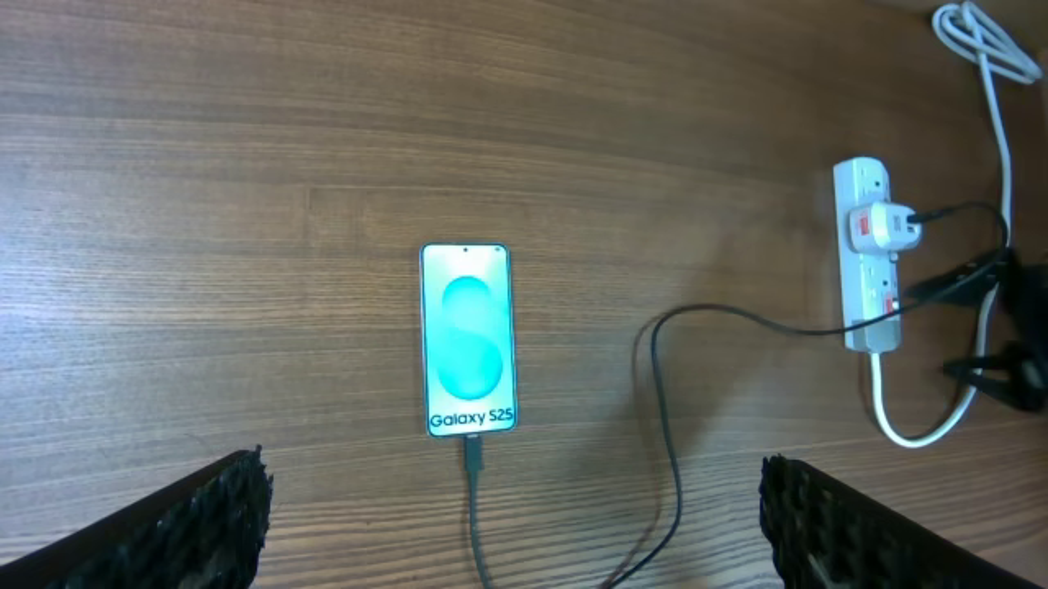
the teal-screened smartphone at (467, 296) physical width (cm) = 7.0
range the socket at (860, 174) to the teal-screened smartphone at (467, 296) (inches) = 17.5
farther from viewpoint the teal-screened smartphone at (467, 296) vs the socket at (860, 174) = socket
